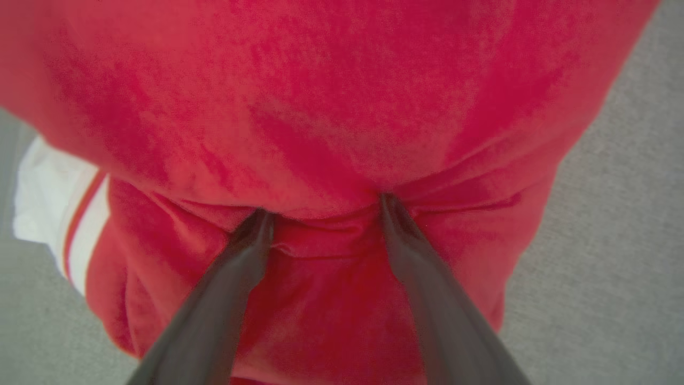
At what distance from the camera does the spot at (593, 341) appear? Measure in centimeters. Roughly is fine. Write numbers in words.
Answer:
twelve centimetres
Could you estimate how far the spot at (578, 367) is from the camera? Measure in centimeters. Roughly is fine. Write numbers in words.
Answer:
twelve centimetres
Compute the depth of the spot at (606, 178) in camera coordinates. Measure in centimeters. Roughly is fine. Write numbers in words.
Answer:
eleven centimetres
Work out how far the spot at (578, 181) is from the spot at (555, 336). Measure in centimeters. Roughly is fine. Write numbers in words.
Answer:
seven centimetres
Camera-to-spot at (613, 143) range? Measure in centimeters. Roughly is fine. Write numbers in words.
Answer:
eleven centimetres
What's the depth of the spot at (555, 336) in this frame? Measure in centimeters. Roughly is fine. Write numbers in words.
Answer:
twelve centimetres
